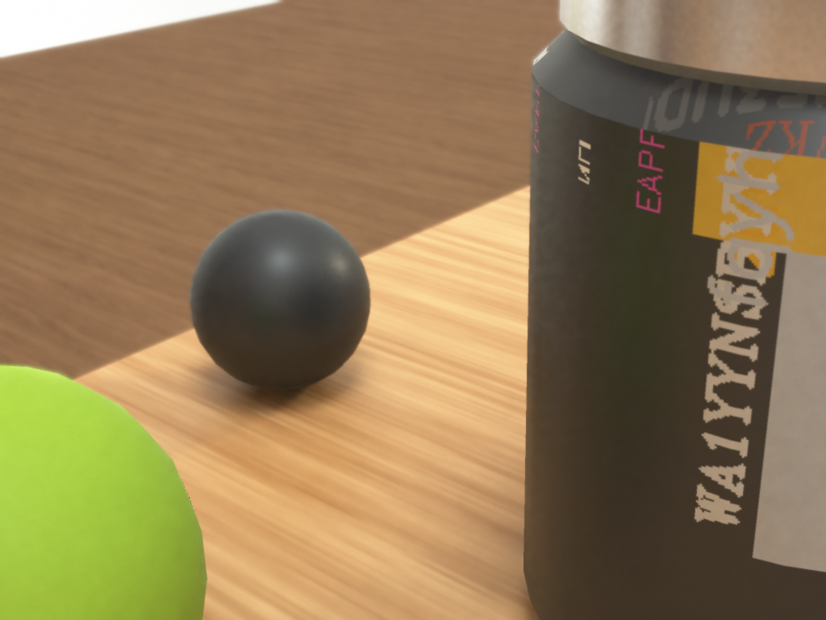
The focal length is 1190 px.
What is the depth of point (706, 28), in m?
0.13
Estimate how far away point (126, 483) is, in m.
0.14
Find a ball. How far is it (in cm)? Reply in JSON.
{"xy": [280, 299], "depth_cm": 24.3}
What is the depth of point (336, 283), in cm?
24.9
